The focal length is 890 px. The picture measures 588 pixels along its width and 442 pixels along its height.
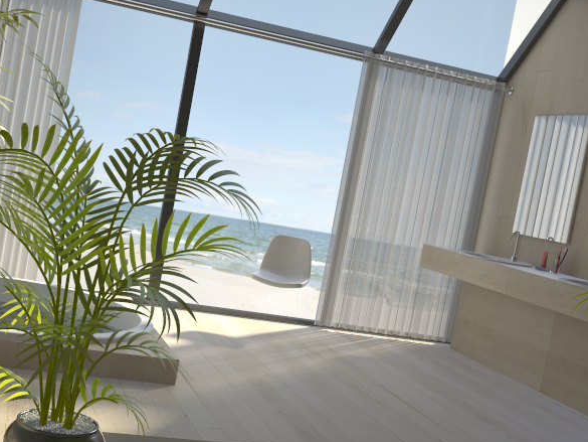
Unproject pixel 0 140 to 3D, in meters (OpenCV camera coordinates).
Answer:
(-1.96, -0.54, 5.88)

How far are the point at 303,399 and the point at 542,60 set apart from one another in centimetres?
353

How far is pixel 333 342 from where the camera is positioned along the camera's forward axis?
6264 millimetres

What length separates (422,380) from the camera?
5.54m

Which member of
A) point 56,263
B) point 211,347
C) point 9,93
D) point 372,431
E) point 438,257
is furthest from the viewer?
point 438,257

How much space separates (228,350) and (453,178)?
2.55m

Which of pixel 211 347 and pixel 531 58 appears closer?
pixel 211 347

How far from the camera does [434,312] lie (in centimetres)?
702

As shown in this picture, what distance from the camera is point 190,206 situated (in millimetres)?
16743

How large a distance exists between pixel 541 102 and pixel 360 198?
1.49 metres

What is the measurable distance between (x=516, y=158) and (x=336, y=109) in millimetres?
10317

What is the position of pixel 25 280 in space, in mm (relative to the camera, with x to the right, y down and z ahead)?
(-1682, 371, 5503)

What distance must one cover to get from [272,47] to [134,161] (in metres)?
14.4

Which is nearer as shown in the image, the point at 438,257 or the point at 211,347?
the point at 211,347

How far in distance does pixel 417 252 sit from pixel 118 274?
4.53m

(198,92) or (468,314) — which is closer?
(468,314)

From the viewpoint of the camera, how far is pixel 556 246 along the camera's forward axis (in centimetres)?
618

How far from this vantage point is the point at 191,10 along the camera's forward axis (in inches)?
247

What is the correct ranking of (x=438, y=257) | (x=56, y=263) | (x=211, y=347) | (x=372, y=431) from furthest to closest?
(x=438, y=257)
(x=211, y=347)
(x=372, y=431)
(x=56, y=263)

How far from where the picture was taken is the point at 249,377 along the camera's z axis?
4.73m

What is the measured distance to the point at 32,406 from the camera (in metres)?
3.51

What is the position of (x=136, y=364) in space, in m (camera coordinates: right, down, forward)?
(-0.75, 0.68, 4.19)

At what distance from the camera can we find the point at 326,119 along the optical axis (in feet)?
55.6
